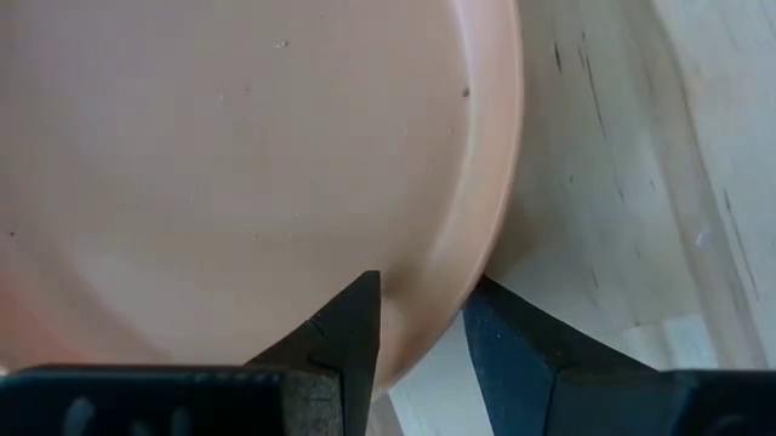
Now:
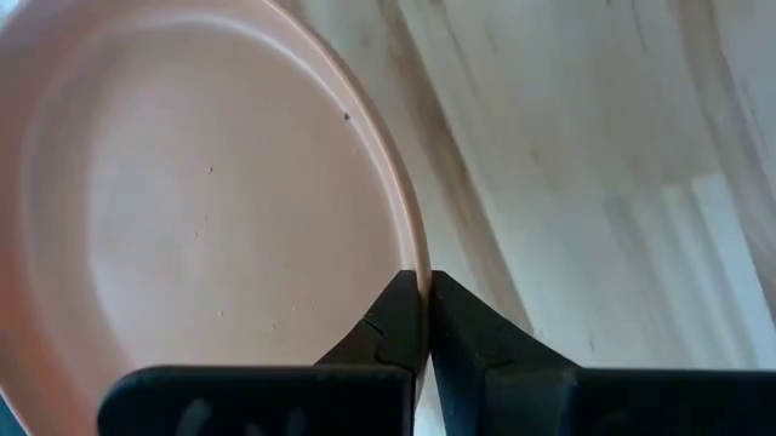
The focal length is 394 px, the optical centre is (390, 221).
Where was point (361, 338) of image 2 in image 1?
on the gripper
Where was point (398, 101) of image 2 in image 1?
[243, 165]
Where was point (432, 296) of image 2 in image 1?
on the gripper
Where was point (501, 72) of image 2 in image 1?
[406, 138]
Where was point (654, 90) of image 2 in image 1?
[617, 188]
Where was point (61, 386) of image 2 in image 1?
out of view
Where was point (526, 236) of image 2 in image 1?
[436, 388]
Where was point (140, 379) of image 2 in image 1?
on the gripper
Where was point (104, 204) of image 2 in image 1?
out of view
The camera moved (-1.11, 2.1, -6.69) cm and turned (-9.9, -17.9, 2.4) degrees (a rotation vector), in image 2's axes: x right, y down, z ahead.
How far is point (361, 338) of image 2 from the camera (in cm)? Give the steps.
Same point in image 1: it moves with the camera, so can't triangulate
Depth by eye ≈ 6.7 cm
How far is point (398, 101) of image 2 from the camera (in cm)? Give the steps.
Same point in image 1: (243, 165)
Lens distortion: small
Without the rotation = (243, 165) rotated by (9.9, 17.9, -2.4) degrees = (366, 102)
Shift in x = 366 - 398 = -32 px
Pixels from centre = 366 - 390 = -24 px
Depth = (focal length × move right - pixels from centre × move ahead) / shift = (394 × (-1.11) - (-24) × (-6.69)) / (-32) = (-437.34 - 160.56) / (-32) = -597.9 / (-32) = 18.7 cm
